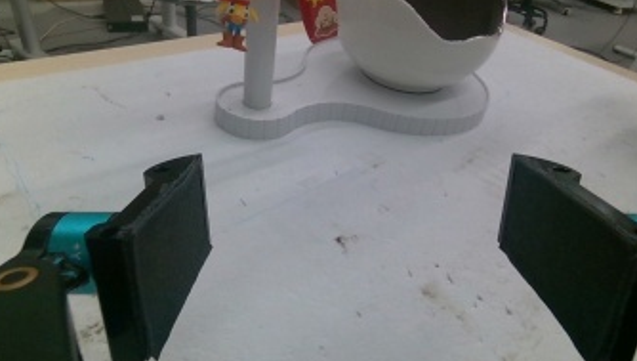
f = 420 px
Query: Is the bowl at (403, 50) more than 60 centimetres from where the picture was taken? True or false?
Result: False
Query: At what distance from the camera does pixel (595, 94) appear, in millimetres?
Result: 447
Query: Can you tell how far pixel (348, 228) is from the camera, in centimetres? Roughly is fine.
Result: 23
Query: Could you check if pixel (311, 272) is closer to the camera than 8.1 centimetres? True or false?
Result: False
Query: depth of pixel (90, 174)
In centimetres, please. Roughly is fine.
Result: 23
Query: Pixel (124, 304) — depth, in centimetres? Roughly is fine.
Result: 7
